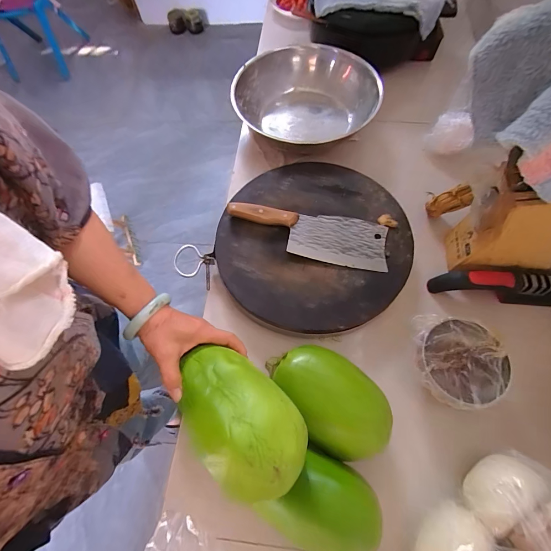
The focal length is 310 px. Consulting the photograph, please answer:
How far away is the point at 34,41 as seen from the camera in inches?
67.63

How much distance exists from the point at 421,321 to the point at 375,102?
45.4 centimetres

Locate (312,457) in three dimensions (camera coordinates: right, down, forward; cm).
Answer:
(4.5, 22.0, 37.4)

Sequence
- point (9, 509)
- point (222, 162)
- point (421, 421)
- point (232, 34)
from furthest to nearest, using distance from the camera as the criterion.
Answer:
point (232, 34) > point (222, 162) > point (421, 421) > point (9, 509)

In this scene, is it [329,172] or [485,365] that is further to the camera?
[329,172]

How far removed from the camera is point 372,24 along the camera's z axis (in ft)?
2.228

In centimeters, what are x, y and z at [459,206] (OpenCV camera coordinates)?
(31.9, -11.9, 53.6)

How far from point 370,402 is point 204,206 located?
4.207ft

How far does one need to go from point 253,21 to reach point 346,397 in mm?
2190

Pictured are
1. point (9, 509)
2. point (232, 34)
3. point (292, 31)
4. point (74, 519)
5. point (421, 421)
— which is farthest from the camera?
point (232, 34)

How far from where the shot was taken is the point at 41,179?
24.1 cm

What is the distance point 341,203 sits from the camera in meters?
0.571

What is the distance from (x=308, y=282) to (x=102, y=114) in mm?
1917

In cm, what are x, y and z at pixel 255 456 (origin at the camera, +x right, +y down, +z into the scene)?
(-1.8, 16.5, 28.3)

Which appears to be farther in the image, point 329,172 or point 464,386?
point 329,172

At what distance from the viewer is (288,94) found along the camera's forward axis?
0.770m

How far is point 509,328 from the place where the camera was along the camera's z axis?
0.515 metres

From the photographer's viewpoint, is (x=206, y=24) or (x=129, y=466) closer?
(x=129, y=466)

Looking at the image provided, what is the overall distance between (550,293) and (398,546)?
1.405 ft

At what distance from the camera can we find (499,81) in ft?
1.027

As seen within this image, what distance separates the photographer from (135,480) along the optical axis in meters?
1.014

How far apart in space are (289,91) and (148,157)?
1.215 metres

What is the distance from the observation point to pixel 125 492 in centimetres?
100.8
